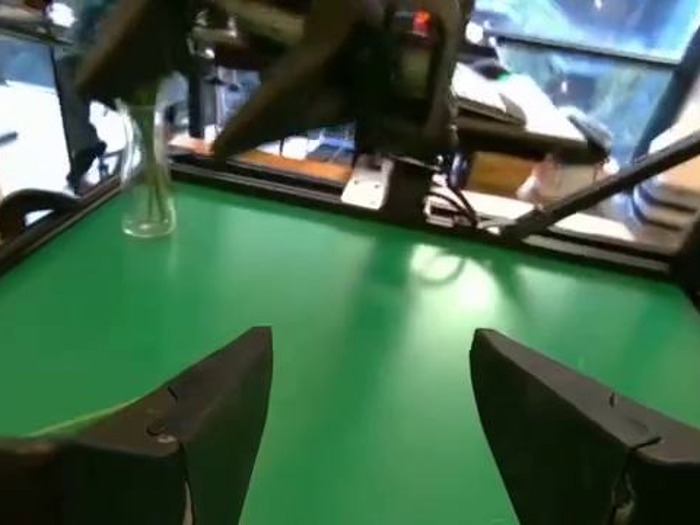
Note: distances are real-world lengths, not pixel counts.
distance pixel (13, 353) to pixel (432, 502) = 32.5cm
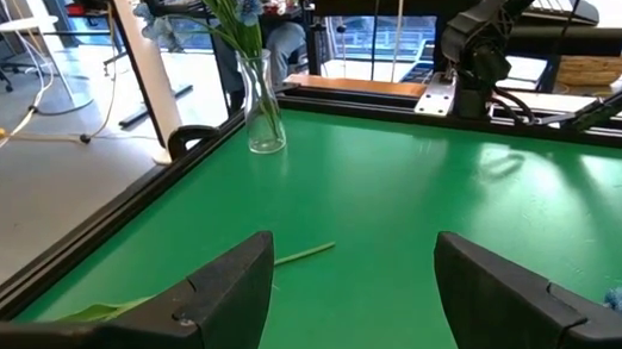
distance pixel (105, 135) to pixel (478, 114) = 273.1cm
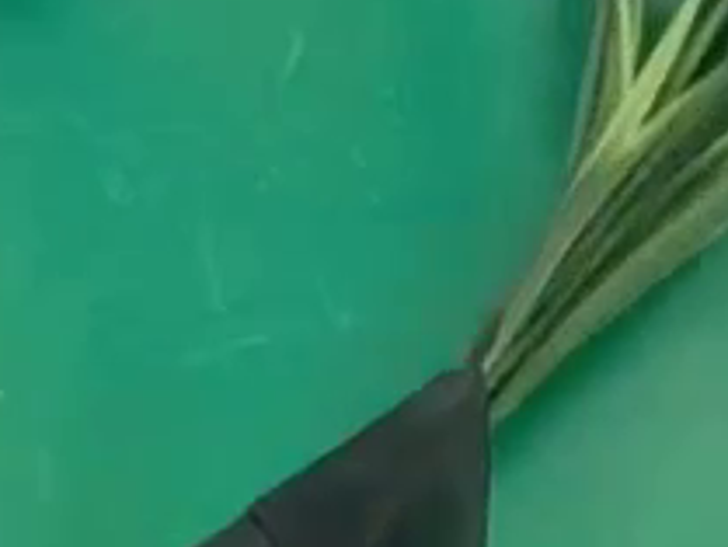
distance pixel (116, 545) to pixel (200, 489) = 1.9cm
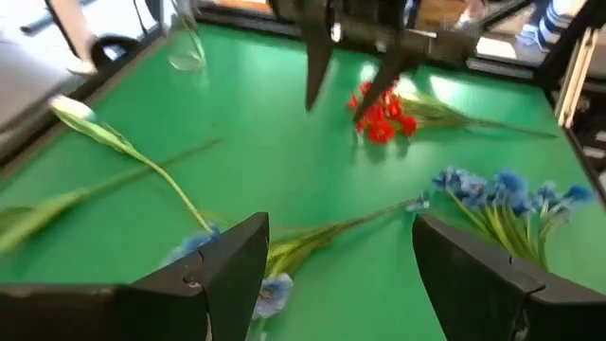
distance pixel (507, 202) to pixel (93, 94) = 57.5cm
